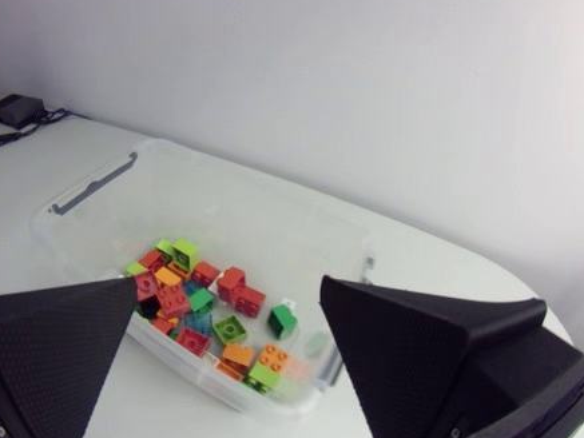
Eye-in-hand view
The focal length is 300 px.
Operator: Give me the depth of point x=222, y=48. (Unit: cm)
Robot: 48.2
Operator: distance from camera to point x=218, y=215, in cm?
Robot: 33.6
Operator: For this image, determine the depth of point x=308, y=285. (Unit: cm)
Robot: 33.5
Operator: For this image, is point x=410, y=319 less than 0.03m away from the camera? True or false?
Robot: false
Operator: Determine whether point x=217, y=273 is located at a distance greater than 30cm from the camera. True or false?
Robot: true
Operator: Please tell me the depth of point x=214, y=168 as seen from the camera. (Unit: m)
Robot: 0.308
